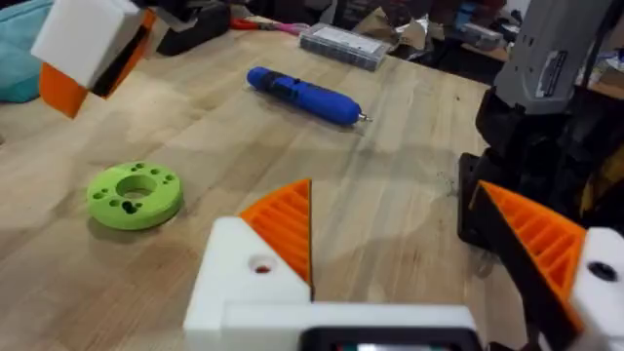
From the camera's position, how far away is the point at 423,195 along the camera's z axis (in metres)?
0.472

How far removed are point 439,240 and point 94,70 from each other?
0.369m

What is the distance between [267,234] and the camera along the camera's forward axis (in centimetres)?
12.5

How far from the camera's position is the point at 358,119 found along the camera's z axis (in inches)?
22.41

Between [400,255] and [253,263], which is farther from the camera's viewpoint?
[400,255]

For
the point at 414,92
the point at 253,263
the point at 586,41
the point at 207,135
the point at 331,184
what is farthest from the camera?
the point at 414,92

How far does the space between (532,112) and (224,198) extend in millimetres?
333

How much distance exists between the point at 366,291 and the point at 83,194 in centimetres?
30.4

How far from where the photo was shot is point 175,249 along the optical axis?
0.335 meters

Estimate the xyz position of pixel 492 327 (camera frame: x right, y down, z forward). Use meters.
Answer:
(0.172, 0.139, 0.333)

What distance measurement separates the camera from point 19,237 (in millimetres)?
316

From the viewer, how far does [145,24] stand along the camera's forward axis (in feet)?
0.816

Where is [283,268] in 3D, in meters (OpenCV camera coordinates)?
(-0.008, 0.026, 0.105)

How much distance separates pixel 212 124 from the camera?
0.512 m

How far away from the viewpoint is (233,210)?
38.8 cm

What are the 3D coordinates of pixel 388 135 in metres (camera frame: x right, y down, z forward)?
(0.130, -0.072, 0.582)

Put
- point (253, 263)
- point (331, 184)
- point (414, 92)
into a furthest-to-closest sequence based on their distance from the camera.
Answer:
point (414, 92) > point (331, 184) > point (253, 263)

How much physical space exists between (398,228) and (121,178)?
12.06 inches

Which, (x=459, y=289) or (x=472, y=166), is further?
(x=472, y=166)

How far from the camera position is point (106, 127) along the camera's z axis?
46.4cm

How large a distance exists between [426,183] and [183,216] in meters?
0.320

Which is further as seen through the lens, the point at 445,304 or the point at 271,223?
the point at 445,304

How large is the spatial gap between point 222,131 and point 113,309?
28.3 centimetres
